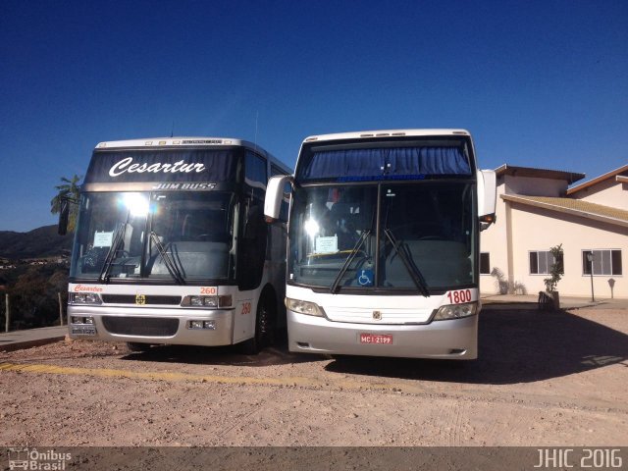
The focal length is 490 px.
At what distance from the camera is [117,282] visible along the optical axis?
7105 millimetres

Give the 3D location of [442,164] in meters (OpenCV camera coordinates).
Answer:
(1.78, -0.99, 6.84)

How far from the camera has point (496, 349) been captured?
9430mm

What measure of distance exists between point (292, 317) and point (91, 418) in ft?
9.14

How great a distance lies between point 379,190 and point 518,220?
796 inches

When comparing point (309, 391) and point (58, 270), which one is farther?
point (58, 270)

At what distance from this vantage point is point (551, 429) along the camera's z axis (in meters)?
4.75

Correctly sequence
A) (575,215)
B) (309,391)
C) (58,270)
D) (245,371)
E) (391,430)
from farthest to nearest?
1. (58,270)
2. (575,215)
3. (245,371)
4. (309,391)
5. (391,430)

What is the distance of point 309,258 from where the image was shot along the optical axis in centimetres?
682

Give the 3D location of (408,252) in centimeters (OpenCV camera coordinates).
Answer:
(123, 22, 638)

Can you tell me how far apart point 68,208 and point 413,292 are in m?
5.33

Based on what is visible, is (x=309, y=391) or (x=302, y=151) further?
(x=302, y=151)

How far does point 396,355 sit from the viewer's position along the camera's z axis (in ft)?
20.7

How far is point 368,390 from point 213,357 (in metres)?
3.11

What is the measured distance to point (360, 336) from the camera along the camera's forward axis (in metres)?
6.30

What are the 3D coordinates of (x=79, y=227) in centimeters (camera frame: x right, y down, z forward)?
(-349, -12, 734)

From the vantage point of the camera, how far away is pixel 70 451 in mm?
4039

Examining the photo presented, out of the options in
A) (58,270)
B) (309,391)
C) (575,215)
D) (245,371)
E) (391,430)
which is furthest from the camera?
(58,270)

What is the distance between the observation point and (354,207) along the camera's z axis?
676cm

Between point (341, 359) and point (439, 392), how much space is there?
2.27 m

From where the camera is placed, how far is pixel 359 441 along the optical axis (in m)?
4.38

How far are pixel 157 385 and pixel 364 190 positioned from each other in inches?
146

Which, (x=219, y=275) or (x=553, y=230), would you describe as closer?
(x=219, y=275)
